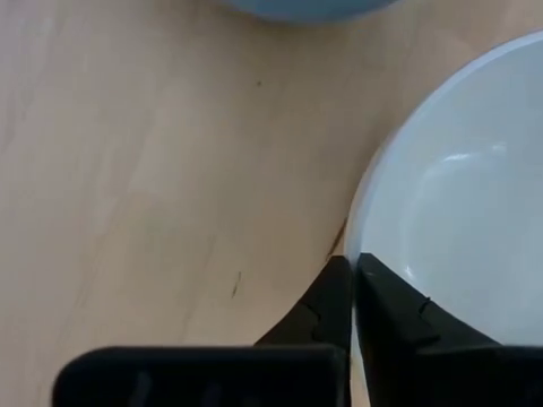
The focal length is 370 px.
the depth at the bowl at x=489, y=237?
138 mm
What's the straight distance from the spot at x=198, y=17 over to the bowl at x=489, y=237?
160 mm
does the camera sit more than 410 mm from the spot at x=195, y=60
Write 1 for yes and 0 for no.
0
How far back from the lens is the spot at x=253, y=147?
175 mm
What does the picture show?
A black gripper holds the rim of a white bowl over a light wooden surface, with part of a blue-grey object at the top edge.
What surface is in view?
Light wooden surface
